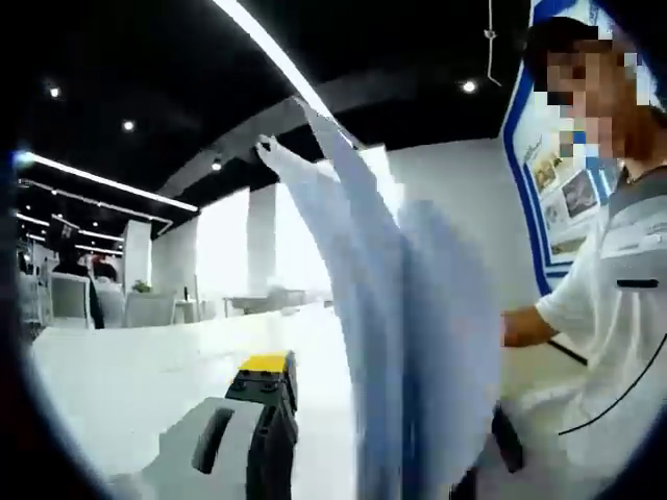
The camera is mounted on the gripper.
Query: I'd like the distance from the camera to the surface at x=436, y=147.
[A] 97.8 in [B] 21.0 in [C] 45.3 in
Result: A
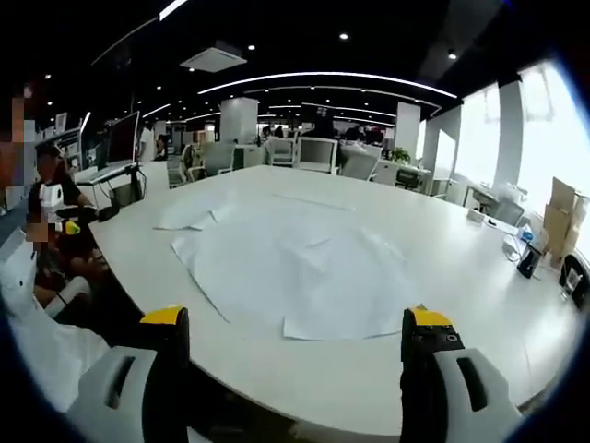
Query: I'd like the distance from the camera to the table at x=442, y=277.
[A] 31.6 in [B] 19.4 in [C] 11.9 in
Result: C
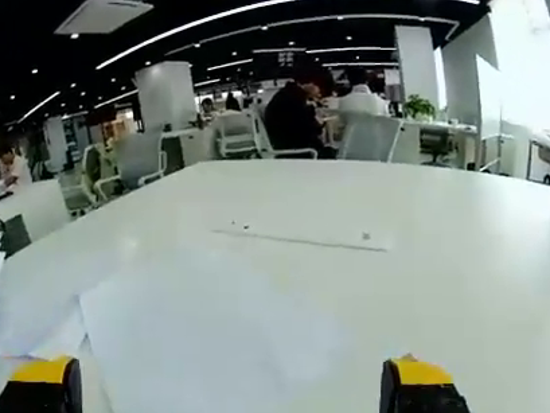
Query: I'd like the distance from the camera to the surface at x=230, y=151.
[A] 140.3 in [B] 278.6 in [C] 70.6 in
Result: A
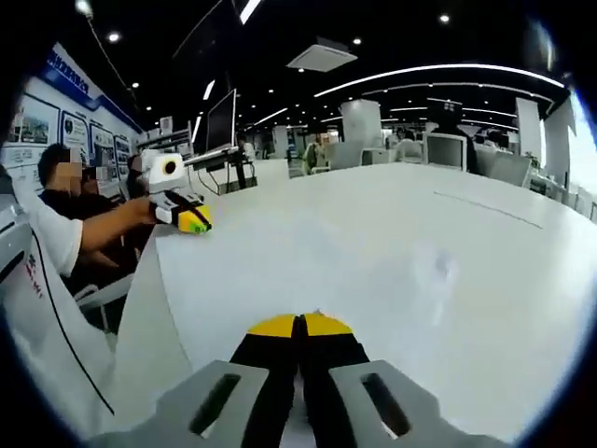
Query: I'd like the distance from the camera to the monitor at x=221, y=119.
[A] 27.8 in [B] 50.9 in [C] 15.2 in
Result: A
